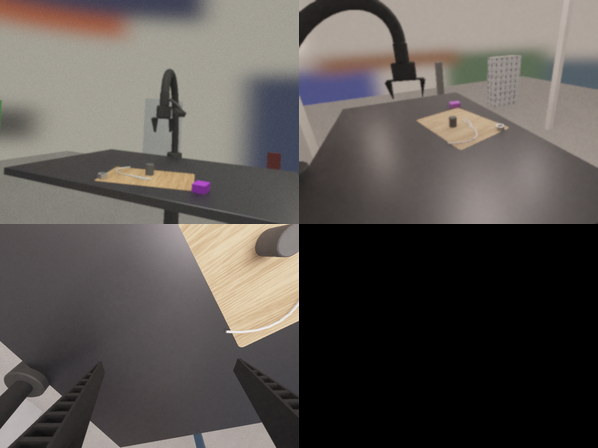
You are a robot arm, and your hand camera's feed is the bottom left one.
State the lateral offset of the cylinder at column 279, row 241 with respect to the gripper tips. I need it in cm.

13.8 to the right

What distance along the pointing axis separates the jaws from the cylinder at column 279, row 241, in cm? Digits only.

12.1

